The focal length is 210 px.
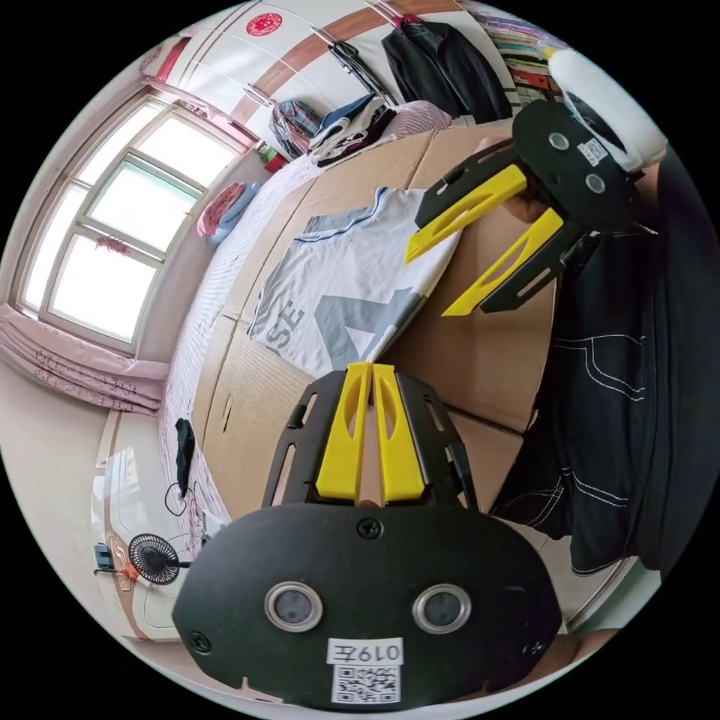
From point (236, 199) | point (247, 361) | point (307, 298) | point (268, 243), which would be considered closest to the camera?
point (307, 298)

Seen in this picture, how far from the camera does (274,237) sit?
36.51 inches

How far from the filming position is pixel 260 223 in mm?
1356

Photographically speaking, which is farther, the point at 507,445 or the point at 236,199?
the point at 236,199

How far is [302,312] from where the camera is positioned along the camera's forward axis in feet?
1.796

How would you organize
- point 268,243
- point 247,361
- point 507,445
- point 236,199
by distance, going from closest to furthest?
point 507,445
point 247,361
point 268,243
point 236,199

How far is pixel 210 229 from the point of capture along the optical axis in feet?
6.452

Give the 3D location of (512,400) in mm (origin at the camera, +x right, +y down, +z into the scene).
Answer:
(215, 50, 261)

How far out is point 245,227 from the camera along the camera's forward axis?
1.663 meters

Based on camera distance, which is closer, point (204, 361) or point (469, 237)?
point (469, 237)

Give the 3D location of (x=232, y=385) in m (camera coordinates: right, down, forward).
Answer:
(-0.530, 0.079, 0.752)

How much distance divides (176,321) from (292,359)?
331.0cm

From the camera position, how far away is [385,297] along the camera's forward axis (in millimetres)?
408

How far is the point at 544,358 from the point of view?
0.804 feet

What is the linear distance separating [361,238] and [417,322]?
0.924 feet

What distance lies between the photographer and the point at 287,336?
55.3 centimetres

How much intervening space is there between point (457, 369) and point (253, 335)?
2.091 feet

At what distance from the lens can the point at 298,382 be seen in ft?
1.643

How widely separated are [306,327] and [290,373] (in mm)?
126

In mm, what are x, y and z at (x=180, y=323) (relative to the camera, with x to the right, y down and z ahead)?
(-2773, -628, 2437)

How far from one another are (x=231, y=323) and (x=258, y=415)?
60.0cm

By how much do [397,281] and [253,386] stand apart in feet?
1.796

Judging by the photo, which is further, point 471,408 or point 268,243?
point 268,243
